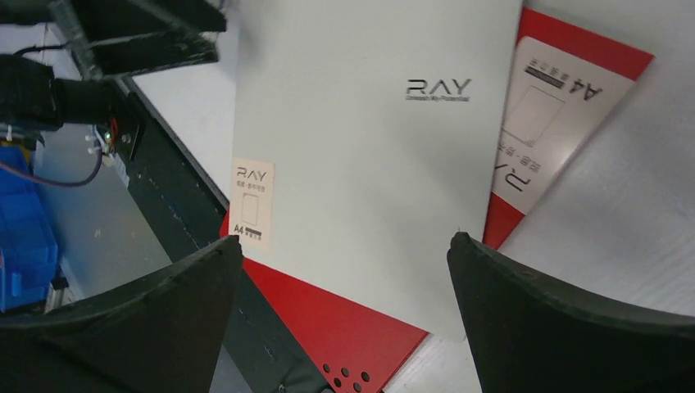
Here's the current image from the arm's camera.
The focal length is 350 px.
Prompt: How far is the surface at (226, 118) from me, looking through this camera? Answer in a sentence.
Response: From the lens, the surface at (226, 118) is about 37.5 cm away.

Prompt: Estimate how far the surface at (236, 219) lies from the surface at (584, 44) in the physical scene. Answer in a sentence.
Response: The surface at (236, 219) lies at a distance from the surface at (584, 44) of about 29.5 cm.

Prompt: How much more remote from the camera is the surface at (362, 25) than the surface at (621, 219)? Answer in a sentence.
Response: Compared with the surface at (621, 219), the surface at (362, 25) is farther from the lens by 6.1 cm.

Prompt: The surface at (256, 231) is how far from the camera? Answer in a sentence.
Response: Relative to the camera, the surface at (256, 231) sits at a depth of 32.2 cm.

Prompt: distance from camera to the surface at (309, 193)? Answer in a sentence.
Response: Seen from the camera, the surface at (309, 193) lies at a depth of 28.3 cm.

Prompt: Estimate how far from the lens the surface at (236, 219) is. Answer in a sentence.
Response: The surface at (236, 219) appears at a camera distance of 33.9 cm.

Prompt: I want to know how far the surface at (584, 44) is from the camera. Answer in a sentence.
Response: Relative to the camera, the surface at (584, 44) sits at a depth of 17.7 cm.

